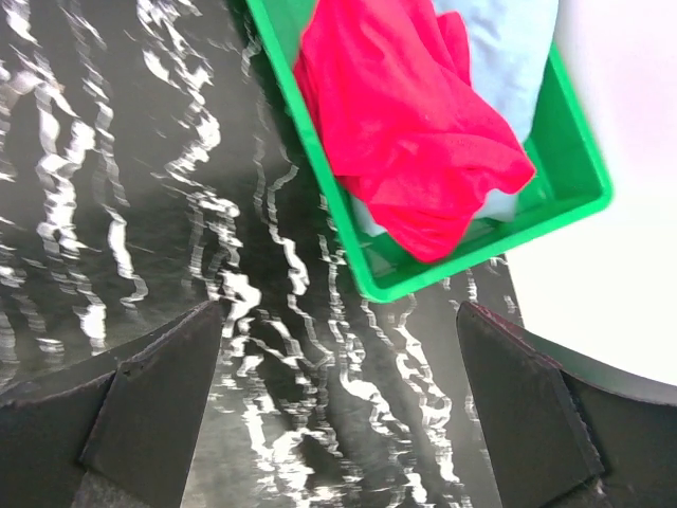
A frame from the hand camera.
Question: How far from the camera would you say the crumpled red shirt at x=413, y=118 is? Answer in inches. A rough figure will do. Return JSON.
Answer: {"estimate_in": 11}

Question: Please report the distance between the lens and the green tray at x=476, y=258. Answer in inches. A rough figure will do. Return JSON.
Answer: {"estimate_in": 14}

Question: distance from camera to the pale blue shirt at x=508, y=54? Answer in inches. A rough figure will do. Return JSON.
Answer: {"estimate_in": 14}

